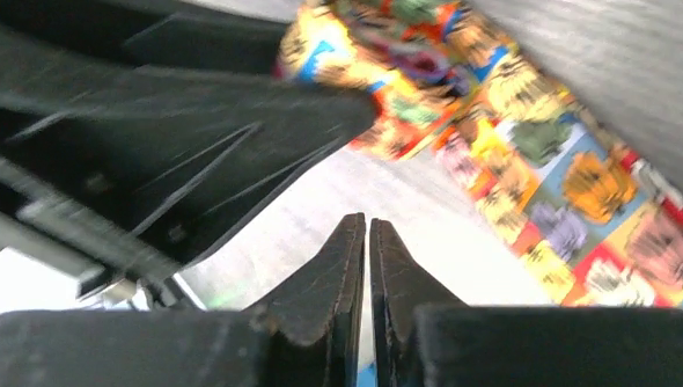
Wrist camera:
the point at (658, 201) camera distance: 4.8 in.
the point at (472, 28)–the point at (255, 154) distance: 3.0 in.
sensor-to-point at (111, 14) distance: 5.8 in.
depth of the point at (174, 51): 6.2 in.
